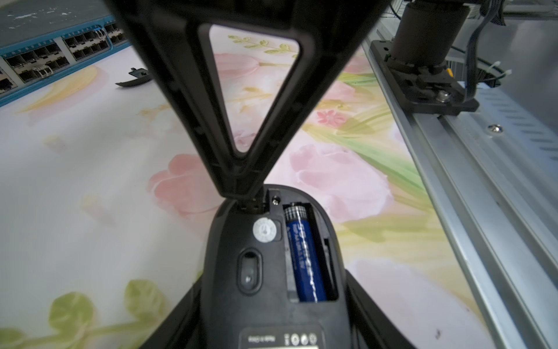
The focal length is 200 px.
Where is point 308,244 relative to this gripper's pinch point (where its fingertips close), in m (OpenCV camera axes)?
(0.013, -0.022, -0.017)

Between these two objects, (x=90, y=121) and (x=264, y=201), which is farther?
(x=90, y=121)

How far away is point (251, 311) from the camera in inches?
2.48

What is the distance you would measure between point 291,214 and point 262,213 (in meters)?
0.01

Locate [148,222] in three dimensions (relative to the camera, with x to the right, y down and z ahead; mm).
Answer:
(-78, 30, 121)

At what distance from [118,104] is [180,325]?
0.24 meters

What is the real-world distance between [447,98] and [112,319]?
29.5 centimetres

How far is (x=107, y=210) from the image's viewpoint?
0.13 metres

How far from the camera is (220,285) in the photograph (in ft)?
0.22

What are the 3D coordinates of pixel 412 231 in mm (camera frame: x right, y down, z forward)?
(83, 35, 118)

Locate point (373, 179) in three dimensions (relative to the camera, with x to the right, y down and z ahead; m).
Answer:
(0.073, 0.007, 0.144)

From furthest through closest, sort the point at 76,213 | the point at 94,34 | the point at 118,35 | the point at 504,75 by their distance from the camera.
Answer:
the point at 118,35
the point at 94,34
the point at 504,75
the point at 76,213

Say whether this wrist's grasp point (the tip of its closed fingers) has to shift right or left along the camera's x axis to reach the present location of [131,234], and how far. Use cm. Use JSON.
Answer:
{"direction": "left", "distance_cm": 8.5}

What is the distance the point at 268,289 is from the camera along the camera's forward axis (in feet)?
0.22

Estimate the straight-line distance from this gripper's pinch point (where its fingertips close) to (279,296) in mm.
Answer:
31

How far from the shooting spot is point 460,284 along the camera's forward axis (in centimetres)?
10.0

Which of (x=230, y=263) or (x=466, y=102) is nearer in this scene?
(x=230, y=263)

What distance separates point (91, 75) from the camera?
26.4cm

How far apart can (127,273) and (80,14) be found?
425mm

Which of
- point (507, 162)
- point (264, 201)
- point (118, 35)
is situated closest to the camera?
point (264, 201)

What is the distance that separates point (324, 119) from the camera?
0.20m

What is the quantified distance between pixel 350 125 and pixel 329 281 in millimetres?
150

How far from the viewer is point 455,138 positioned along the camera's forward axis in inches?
6.88

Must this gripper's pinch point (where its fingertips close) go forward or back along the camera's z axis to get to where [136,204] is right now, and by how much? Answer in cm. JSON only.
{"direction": "forward", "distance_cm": 3.4}

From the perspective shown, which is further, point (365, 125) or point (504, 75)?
point (504, 75)

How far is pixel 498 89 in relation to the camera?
0.751ft

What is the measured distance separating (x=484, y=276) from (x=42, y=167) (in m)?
0.30
